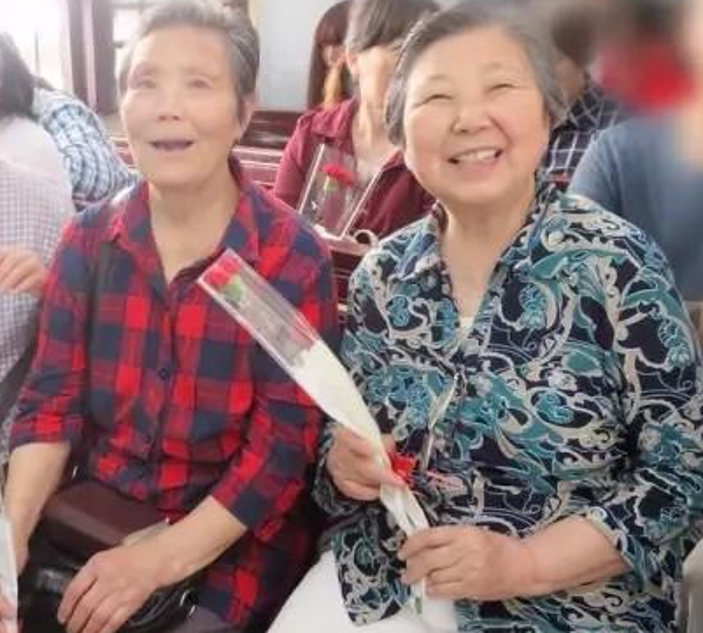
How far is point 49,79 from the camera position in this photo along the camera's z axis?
1.23 metres

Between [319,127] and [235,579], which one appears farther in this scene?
[319,127]

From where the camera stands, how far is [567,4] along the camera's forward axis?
0.55m

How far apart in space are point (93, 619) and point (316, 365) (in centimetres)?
41

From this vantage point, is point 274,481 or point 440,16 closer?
point 440,16

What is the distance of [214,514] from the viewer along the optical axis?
1016 mm

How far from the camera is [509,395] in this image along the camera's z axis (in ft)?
2.94

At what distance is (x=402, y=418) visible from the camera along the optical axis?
95 centimetres

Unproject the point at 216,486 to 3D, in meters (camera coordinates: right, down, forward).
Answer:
(-0.16, 0.20, 1.04)

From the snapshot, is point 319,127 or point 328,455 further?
point 319,127

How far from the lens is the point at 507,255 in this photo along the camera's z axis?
916 millimetres

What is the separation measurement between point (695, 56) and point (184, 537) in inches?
29.4

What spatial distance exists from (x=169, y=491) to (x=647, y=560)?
1.75 ft

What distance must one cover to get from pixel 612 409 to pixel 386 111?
0.38 metres

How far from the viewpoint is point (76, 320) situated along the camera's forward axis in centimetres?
106

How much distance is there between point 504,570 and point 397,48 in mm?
499

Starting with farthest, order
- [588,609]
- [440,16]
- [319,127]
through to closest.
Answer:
1. [319,127]
2. [588,609]
3. [440,16]

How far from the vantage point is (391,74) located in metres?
0.96

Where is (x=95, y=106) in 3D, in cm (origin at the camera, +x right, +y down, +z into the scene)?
(-30, -25, 104)

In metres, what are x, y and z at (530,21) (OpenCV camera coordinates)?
(0.12, -0.20, 0.64)

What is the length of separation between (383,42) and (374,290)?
0.26 meters

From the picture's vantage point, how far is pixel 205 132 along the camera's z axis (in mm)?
963

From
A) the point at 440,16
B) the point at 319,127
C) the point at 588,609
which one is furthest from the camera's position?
the point at 319,127
